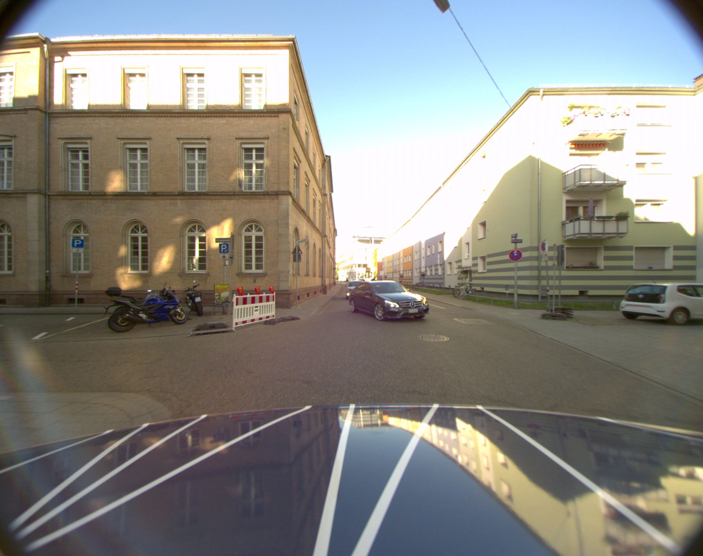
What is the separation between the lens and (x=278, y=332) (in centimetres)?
779

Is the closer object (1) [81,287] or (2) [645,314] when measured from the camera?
(2) [645,314]

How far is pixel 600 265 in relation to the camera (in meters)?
14.3

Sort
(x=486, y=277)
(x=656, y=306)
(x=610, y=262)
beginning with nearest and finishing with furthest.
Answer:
(x=656, y=306), (x=610, y=262), (x=486, y=277)

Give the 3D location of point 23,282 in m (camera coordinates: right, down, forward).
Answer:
(-16.61, 0.10, 12.44)

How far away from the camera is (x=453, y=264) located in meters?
25.4

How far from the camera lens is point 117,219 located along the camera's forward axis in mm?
12681

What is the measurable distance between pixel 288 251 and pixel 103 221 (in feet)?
31.8

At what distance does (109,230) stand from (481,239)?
2391cm

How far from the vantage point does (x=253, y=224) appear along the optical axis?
12.9 m

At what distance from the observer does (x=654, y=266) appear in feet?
47.5

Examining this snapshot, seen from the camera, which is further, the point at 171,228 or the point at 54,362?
the point at 171,228

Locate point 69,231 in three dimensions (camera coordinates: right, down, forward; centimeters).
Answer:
(-1478, -254, 1287)

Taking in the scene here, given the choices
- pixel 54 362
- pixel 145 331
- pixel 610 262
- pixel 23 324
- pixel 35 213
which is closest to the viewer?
pixel 54 362

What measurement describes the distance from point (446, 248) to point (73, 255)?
93.0 feet

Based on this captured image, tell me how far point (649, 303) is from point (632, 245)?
26.2 ft

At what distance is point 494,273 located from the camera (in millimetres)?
18003

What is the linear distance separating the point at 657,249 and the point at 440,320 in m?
15.5

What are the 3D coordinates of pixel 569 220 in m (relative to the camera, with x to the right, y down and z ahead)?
(12.95, -3.59, 14.75)

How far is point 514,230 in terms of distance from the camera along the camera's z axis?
1575 cm

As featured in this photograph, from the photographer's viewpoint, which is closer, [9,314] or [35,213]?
[9,314]

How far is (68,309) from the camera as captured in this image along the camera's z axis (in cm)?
1245

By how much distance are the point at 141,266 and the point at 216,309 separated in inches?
187
